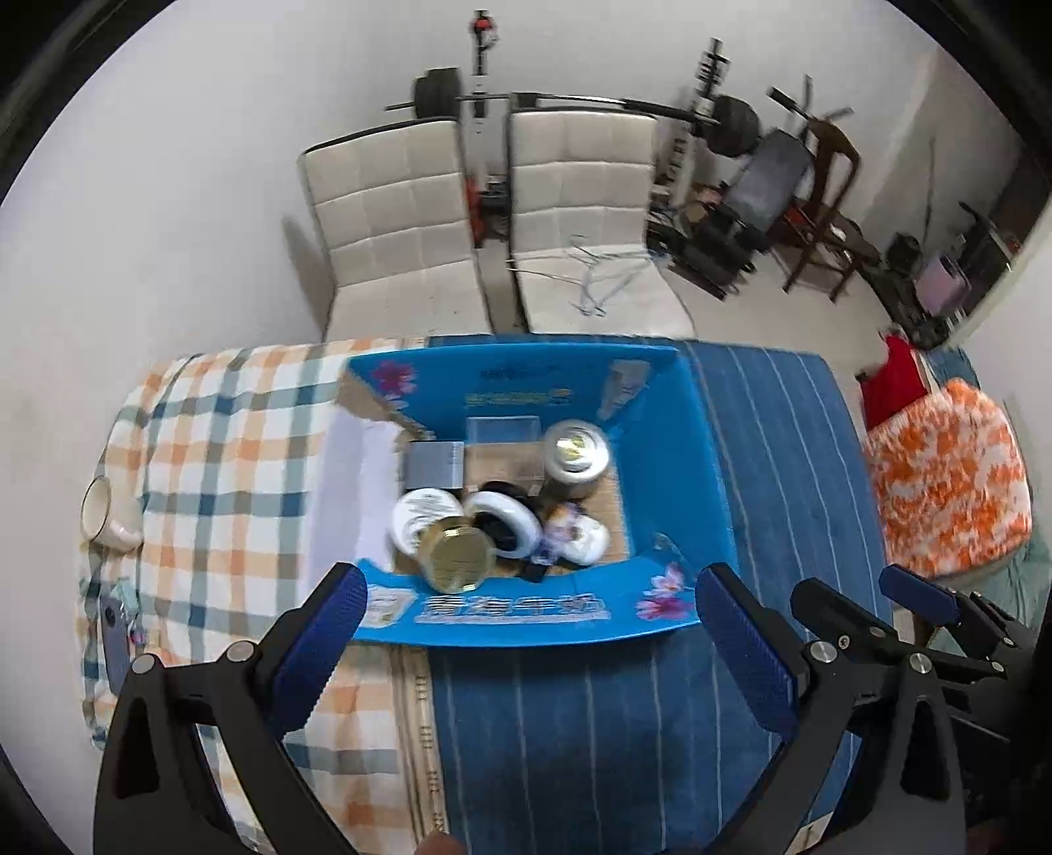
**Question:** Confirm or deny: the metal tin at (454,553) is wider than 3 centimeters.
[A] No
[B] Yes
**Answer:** B

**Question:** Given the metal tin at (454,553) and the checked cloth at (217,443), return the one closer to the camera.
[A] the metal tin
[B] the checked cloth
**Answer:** A

